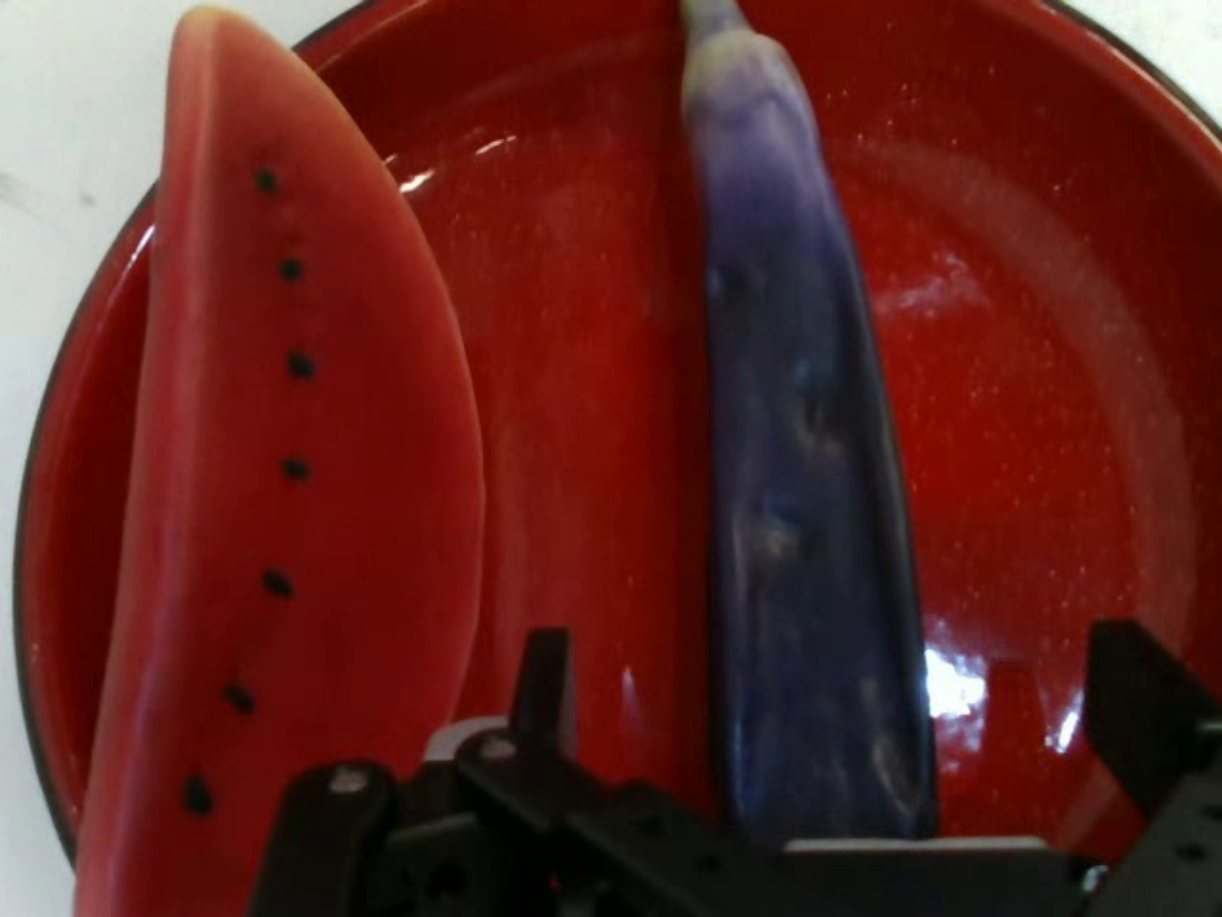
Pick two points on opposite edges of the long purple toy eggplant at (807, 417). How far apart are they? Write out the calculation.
Real size ≈ 3.1 cm
Edges: (712, 424), (889, 412)
Size in the image = √((889 - 712)² + (424 - 412)²) = 177 px
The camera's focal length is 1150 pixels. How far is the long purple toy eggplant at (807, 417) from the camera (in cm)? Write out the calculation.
Depth = focal length · real size / size in the image = 1150 · 3.1 / 177 = 20.1 cm
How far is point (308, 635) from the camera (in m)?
0.186
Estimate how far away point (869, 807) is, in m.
0.183
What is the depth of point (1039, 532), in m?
0.228
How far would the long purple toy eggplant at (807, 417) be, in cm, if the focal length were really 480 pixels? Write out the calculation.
Depth = focal length · real size / size in the image = 480 · 3.1 / 177 = 8.4 cm
